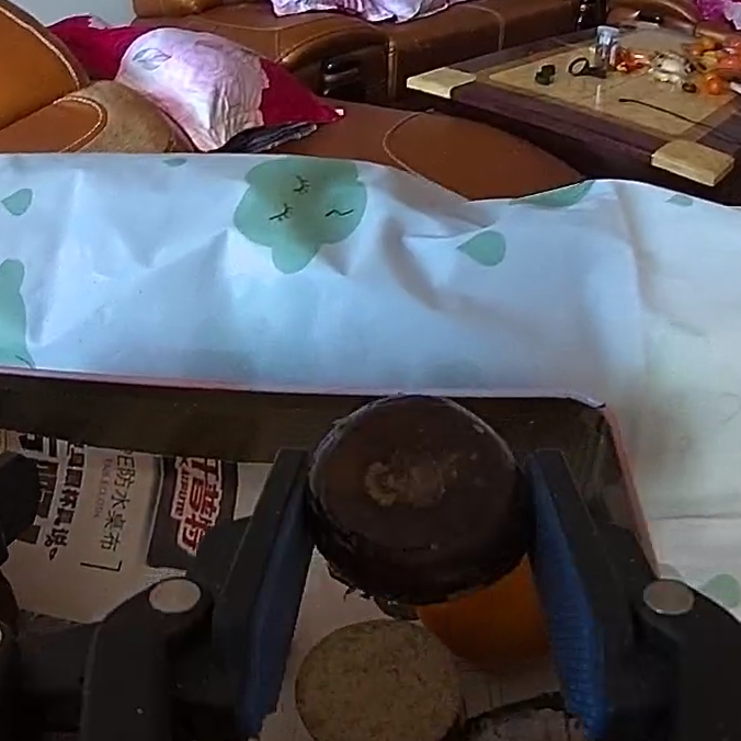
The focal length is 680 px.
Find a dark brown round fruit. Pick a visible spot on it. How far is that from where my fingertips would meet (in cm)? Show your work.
Where the fingertips would meet: at (420, 479), depth ≈ 12.9 cm
Dark brown round fruit: at (415, 487), depth ≈ 10.6 cm
Ahead = object depth − fingertip depth = 10.6 − 12.9 = -2.3 cm
Right of the fingertips ≈ -0.1 cm
Down from the fingertips ≈ -0.5 cm
Distance = √(ahead² + right² + down²) = √((-2.3)² + (-0.1)² + (-0.5)²) = 2.4 cm
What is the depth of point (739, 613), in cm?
15.5
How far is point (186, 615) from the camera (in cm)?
7.0
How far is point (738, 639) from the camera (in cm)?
6.3
